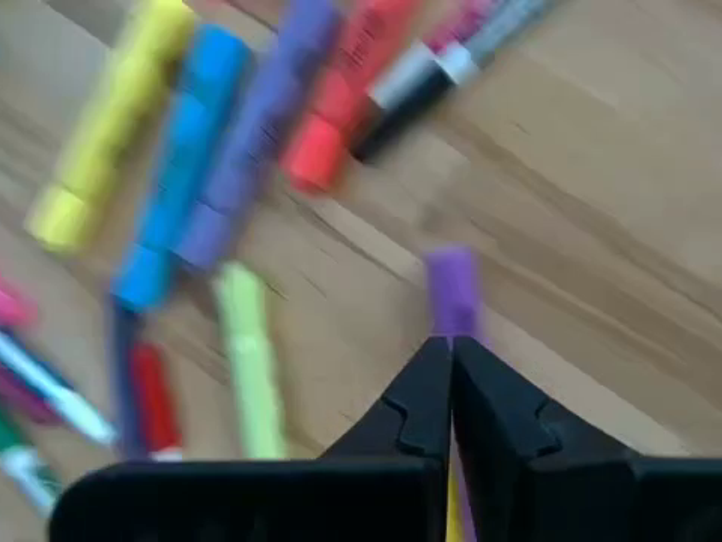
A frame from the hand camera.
Operator: To put the stubby yellow plastic highlighter located at (239, 288) on the opposite side of the orange marker located at (373, 35) in the camera's view, should it be moved right or left?
A) right
B) left
Robot: A
Operator: If the arm was aimed at the stubby yellow plastic highlighter located at (239, 288) but stopped at the green marker located at (23, 465), on which side of its target did it miss, right or left?
A) right
B) left
Robot: B
Operator: If this photo were mirrored side-to-side, on which side of centre would the green marker located at (23, 465) be: right or left?
A) left
B) right
Robot: B
Operator: A caption banner slides in from one edge of the photo. From which edge, top or bottom, must it come to cover the green marker located at (23, 465) before the orange marker located at (373, 35)?
A) bottom
B) top
Robot: A
